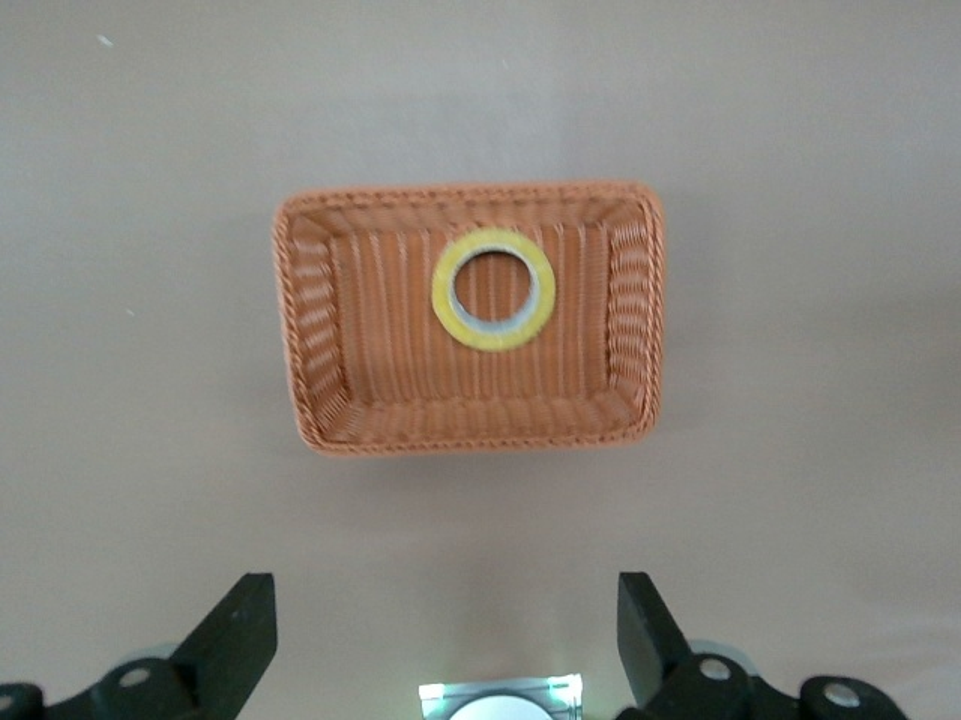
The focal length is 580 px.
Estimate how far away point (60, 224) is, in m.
0.554
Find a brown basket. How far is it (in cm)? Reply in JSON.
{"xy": [385, 383], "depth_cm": 59.6}
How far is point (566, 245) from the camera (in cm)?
56.9
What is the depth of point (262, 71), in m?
0.529
